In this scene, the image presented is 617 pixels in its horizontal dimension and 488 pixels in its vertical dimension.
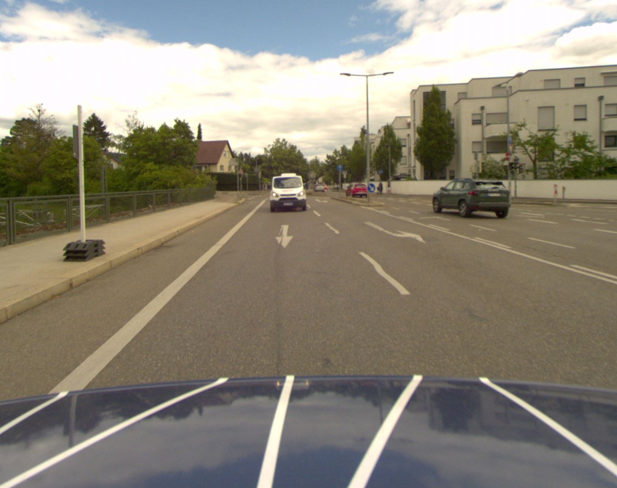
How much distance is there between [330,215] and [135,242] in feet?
32.6

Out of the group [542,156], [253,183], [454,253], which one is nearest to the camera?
[454,253]

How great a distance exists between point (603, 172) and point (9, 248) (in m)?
42.0

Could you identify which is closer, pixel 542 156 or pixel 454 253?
pixel 454 253

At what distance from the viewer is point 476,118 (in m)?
38.2

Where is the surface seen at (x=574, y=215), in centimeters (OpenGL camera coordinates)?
(1246, 143, -1846)

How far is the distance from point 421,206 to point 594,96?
929 inches

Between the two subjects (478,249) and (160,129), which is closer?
(478,249)

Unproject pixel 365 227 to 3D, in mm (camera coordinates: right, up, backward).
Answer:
(1964, 640, -13588)

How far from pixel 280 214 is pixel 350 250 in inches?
408

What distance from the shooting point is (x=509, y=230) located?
1290cm

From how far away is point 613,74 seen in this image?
3493cm

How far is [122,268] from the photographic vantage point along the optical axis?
778 centimetres

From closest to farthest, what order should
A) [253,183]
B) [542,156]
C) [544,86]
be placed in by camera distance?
1. [542,156]
2. [544,86]
3. [253,183]

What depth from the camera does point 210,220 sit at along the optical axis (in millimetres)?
17075

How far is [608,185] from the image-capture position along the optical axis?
1152 inches

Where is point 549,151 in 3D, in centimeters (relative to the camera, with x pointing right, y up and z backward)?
(1988, 778, -3161)

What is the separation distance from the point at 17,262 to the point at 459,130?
41217 mm

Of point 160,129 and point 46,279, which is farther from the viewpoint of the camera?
point 160,129

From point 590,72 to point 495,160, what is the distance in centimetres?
1284

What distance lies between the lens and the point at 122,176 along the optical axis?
42.9 metres

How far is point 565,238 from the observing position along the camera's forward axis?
1129 centimetres

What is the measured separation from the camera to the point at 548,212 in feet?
67.0
